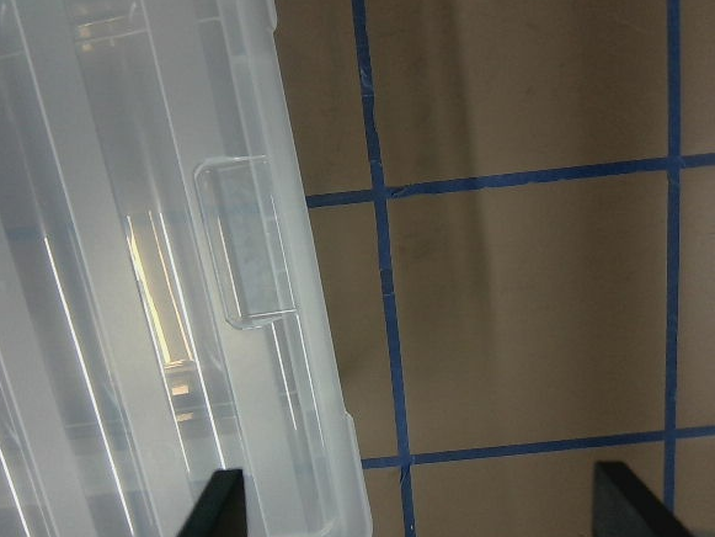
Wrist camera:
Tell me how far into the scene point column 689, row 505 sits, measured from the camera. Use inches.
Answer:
It's roughly 20.2 inches from the lens.
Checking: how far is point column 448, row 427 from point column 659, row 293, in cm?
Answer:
It's about 21.3 centimeters.
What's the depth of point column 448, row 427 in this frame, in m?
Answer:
I'd estimate 0.503 meters.
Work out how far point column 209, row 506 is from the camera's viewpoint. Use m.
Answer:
I'd say 0.126 meters.
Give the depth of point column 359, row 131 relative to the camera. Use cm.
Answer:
About 45.0 centimeters.
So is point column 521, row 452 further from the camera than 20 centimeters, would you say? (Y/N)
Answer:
Y
